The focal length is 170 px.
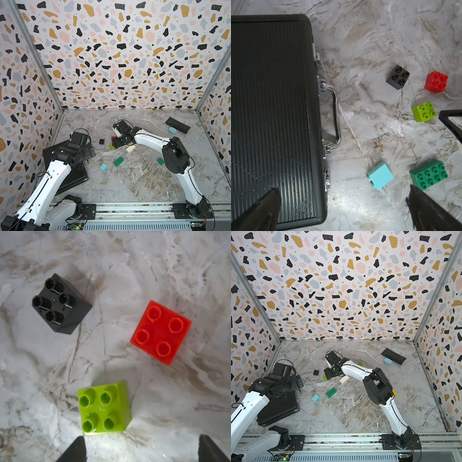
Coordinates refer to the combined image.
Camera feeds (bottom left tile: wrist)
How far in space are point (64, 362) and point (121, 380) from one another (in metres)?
0.055

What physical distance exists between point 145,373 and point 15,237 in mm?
178

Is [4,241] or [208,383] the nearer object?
[208,383]

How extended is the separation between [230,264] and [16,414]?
21.7 centimetres

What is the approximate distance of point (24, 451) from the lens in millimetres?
171

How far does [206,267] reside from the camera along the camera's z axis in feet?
0.391

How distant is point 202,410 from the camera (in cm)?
11.6

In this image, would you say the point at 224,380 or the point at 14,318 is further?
the point at 14,318

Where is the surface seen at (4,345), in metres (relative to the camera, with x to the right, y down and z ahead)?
(-0.104, -0.001, 0.185)

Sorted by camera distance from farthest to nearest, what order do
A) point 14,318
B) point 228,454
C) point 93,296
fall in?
1. point 14,318
2. point 93,296
3. point 228,454

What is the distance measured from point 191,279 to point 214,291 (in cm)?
1.9

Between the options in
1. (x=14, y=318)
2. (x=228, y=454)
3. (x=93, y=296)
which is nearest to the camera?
(x=228, y=454)

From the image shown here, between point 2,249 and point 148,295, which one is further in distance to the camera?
point 2,249

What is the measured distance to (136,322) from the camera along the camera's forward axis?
13.8 centimetres

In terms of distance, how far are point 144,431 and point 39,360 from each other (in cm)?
11.0

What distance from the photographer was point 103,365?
5.76 inches

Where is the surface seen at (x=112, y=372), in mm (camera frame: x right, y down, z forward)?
(-1, 20, 143)

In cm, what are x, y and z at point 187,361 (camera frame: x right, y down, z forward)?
(5.5, 1.1, 12.1)

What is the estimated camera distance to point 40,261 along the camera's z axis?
0.175m

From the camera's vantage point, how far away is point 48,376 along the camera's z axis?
0.543ft

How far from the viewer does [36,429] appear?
16.7 cm

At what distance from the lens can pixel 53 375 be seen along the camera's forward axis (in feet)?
0.537

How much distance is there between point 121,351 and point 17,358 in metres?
0.103
